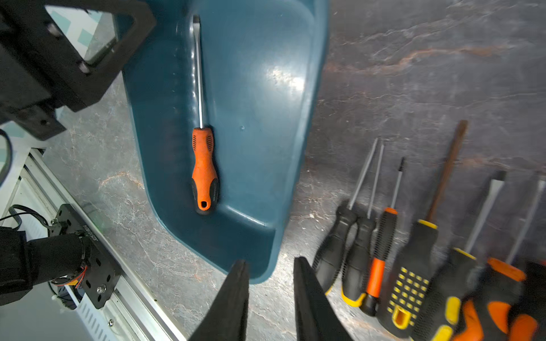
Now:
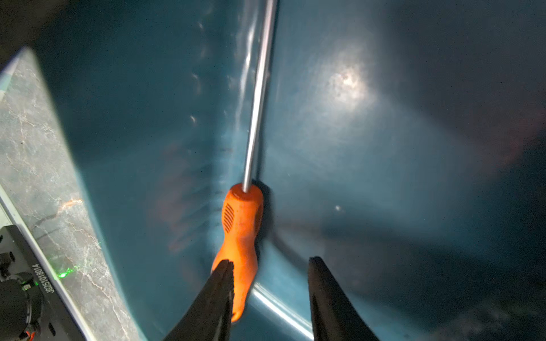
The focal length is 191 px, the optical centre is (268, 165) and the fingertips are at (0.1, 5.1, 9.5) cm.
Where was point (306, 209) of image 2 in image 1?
[228, 134]
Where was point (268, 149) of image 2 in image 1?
[210, 107]
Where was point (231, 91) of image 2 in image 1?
[190, 82]
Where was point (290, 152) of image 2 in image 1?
[220, 104]
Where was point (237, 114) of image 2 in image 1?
[193, 92]
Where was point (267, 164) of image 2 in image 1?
[210, 115]
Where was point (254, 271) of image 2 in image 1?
[213, 176]
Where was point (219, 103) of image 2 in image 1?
[183, 88]
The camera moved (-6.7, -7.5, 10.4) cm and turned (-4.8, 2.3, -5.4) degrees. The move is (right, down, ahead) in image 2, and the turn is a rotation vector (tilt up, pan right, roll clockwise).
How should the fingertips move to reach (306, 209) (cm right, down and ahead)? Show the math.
Same point in image 1: (228, 134)
Lens distortion: small
Corrected for the turn = (228, 134) rotated by (4.8, -2.3, 5.4) degrees = (223, 113)
Disparity in y = 113 - 209 = -96 px
Pixels from centre = 113 - 165 = -52 px
Depth = (focal length * move down - pixels from centre * move ahead) / disparity = (191 * (-7.5) - (-52) * 10.4) / (-96) = (-1432.5 - (-540.8)) / (-96) = -891.7 / (-96) = 9.3 cm
Right of the camera = (x - centre x) * depth / focal length = (306 - 268) * 9.3 / 191 = 1.9 cm
Down from the camera = (y - centre y) * depth / focal length = (209 - 165) * 9.3 / 191 = 2.1 cm
From the fingertips = (right, down, depth) - fingertips = (1.9, 2.1, 9.3) - (0.1, 5.1, 9.5) = (1.8, -3.0, -0.2) cm
Is that point where the fingertips would close? no
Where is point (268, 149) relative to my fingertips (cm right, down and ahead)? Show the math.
Same point in image 1: (210, 107)
Lens distortion: small, but non-square pixels can throw off triangulation
Depth by eye: about 9.6 cm
Right of the camera = (x - centre x) * depth / focal length = (268 - 268) * 9.6 / 191 = 0.0 cm
Down from the camera = (y - centre y) * depth / focal length = (149 - 165) * 9.6 / 191 = -0.8 cm
From the fingertips = (right, down, depth) - fingertips = (0.0, -0.8, 9.6) - (0.1, 5.1, 9.5) = (-0.1, -5.9, 0.1) cm
Is that point where the fingertips would close? no
